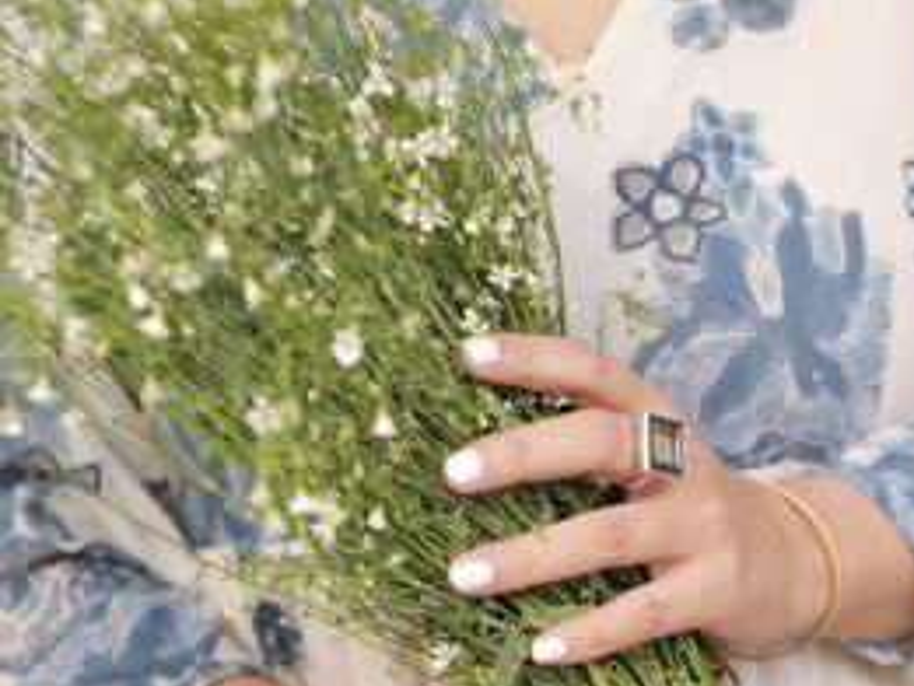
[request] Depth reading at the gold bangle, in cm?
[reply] 96.6 cm
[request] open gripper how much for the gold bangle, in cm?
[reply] 5.0 cm
